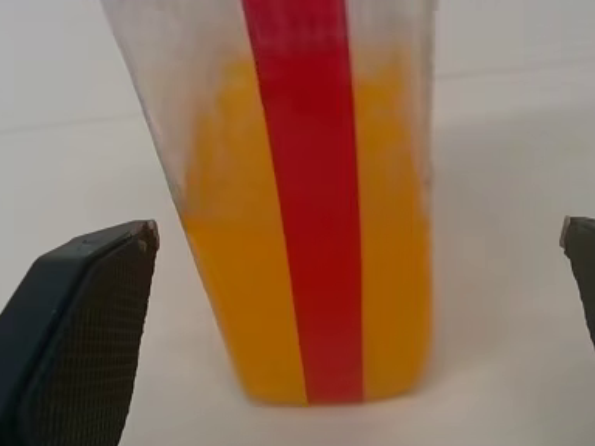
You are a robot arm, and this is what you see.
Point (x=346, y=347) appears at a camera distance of 0.118 meters.
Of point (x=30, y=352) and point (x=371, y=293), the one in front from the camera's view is point (x=30, y=352).
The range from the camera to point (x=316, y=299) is 0.110 meters.
